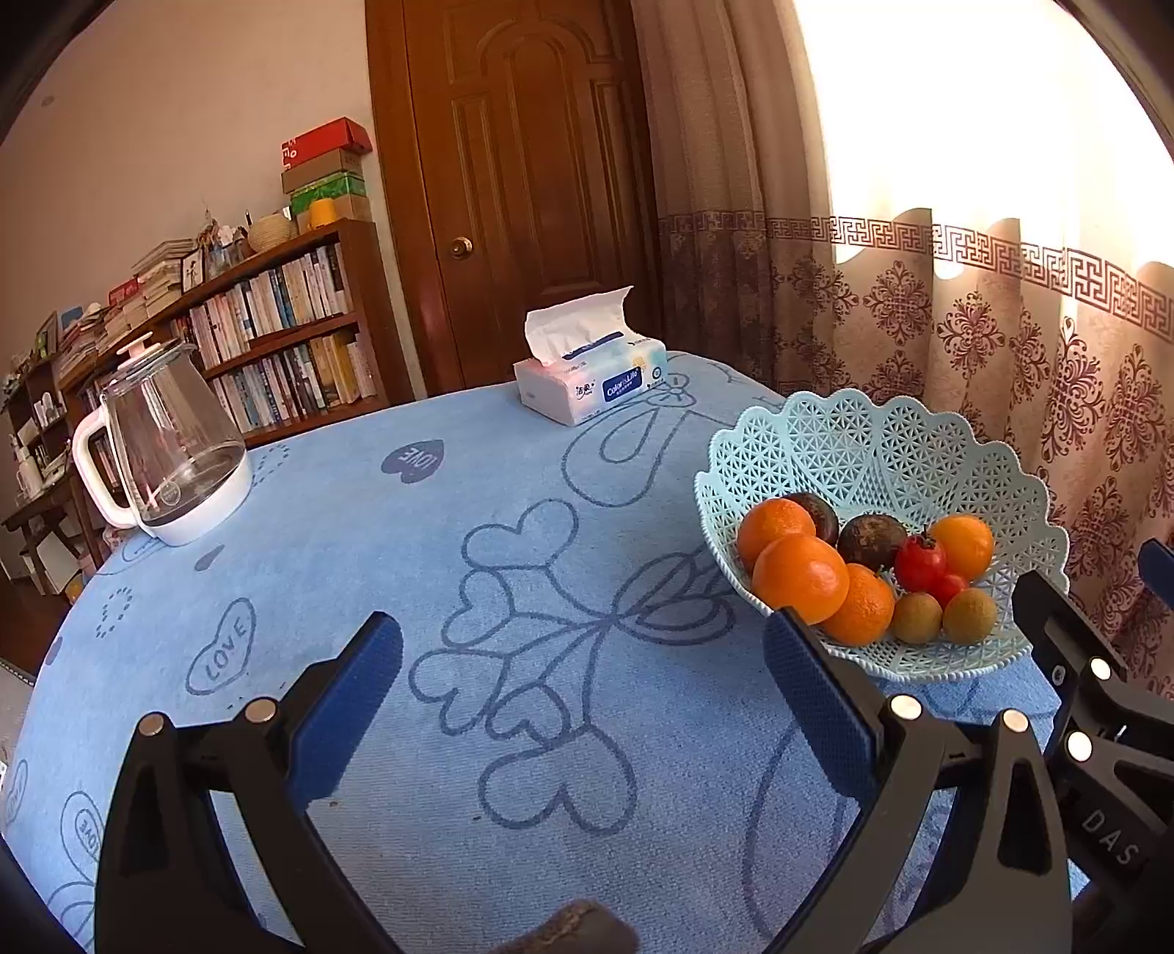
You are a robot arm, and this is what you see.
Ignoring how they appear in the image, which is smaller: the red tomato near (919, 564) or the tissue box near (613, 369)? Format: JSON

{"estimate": "red tomato"}

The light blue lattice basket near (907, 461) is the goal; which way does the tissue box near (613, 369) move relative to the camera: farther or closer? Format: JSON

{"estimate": "closer"}

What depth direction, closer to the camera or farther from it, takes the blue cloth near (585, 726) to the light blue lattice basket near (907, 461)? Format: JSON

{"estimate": "farther"}

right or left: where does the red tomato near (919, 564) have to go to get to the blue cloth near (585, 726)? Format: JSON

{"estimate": "left"}

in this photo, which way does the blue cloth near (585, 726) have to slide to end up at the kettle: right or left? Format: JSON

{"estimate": "left"}

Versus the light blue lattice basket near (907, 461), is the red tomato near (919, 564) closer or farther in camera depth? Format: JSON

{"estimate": "closer"}

